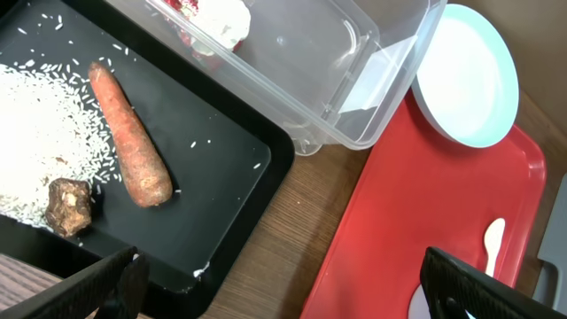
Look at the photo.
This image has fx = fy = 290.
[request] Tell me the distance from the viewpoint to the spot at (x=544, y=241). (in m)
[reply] 0.452 metres
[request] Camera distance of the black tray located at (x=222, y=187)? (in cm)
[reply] 28.2 centimetres
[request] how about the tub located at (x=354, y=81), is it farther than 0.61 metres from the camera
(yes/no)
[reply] no
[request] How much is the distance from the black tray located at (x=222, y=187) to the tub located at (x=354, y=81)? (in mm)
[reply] 182 millimetres
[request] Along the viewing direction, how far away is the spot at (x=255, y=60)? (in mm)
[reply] 296 millimetres
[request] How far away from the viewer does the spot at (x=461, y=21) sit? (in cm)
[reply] 37.6 centimetres
